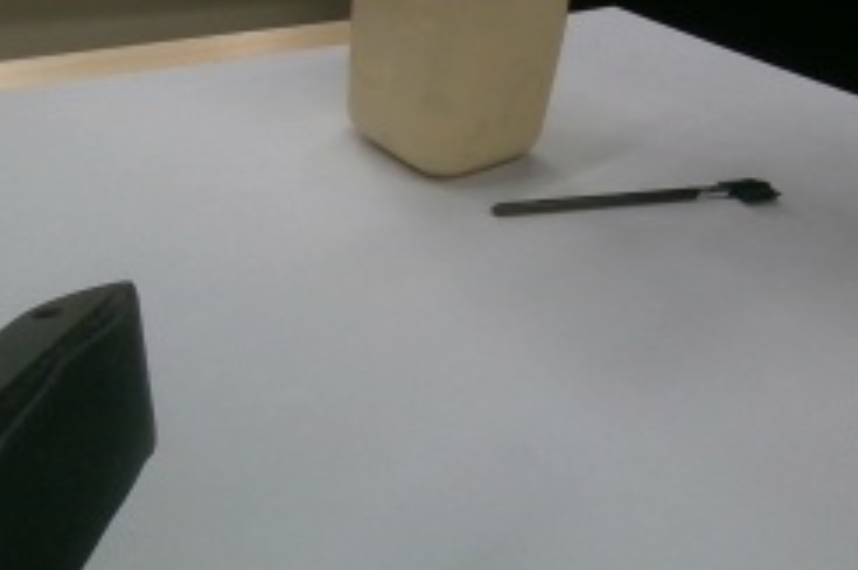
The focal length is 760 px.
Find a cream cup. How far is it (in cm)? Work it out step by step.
Pixel: (457, 36)
Edges: (353, 33), (559, 49)
Size in the image = √((559 - 353)² + (49 - 33)²) = 207 px
Actual size ≈ 9.7 cm
Depth = focal length · actual size / size in the image = 760 · 9.7 / 207 = 35.6 cm
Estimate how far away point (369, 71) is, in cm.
36.0
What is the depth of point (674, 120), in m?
0.476
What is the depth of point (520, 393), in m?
0.249
